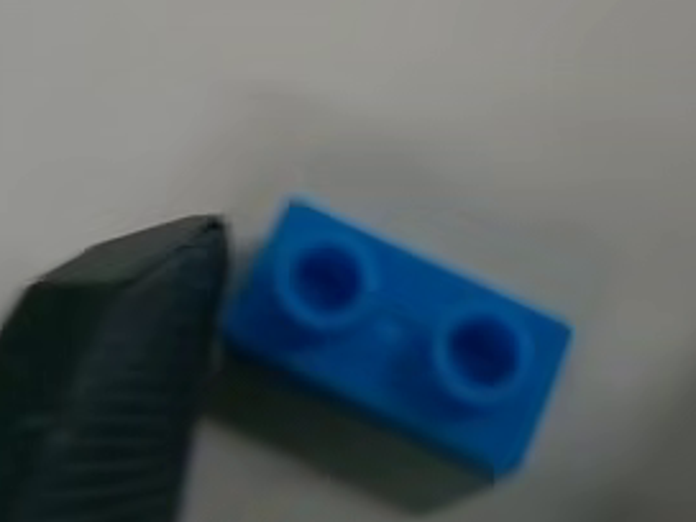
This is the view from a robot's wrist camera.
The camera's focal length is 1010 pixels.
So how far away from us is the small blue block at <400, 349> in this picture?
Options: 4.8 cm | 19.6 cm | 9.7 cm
9.7 cm
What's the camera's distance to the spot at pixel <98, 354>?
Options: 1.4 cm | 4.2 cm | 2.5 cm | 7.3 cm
7.3 cm
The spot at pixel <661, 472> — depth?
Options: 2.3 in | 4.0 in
4.0 in
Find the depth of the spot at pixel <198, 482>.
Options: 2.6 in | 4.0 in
4.0 in
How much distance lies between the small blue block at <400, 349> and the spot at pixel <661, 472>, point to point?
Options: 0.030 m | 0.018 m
0.030 m
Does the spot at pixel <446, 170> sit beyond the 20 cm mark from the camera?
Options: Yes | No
No
